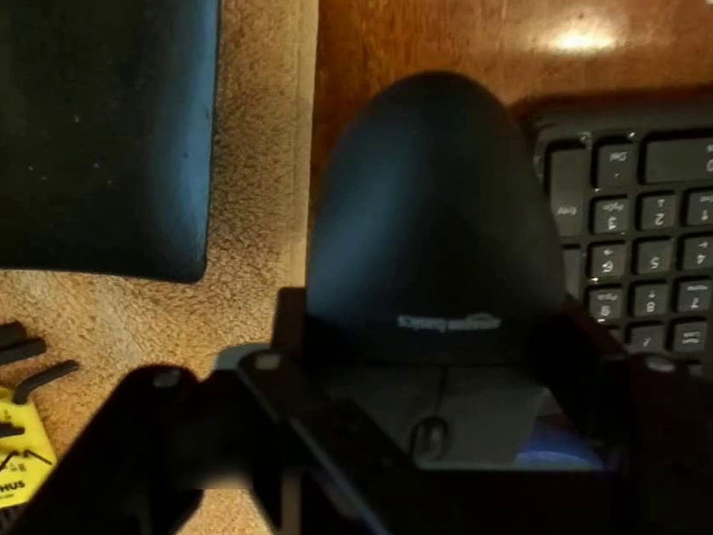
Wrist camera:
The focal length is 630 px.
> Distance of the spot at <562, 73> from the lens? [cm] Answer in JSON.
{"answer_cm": 25.3}
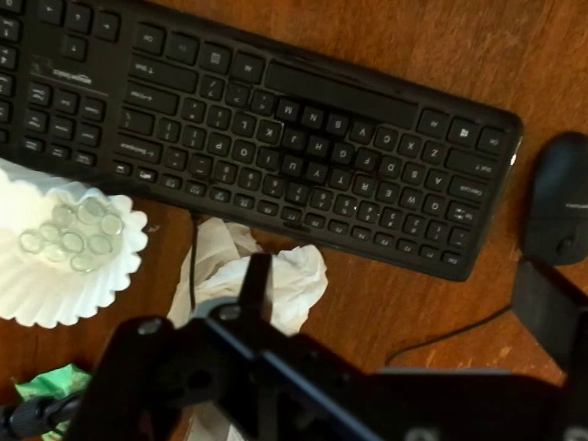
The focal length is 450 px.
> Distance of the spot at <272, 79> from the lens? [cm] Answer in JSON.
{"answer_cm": 32.2}
